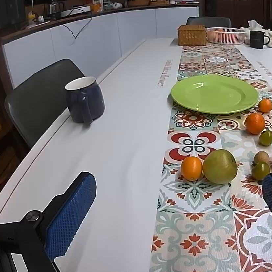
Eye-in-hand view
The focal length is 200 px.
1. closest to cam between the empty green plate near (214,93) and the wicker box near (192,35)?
the empty green plate
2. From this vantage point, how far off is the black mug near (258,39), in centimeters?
84.5 centimeters
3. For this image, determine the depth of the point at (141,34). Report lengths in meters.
2.027 meters
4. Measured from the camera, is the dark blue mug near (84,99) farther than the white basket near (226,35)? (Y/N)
N
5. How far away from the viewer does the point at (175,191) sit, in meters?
0.274 meters
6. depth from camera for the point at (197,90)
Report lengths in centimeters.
50.6 centimeters
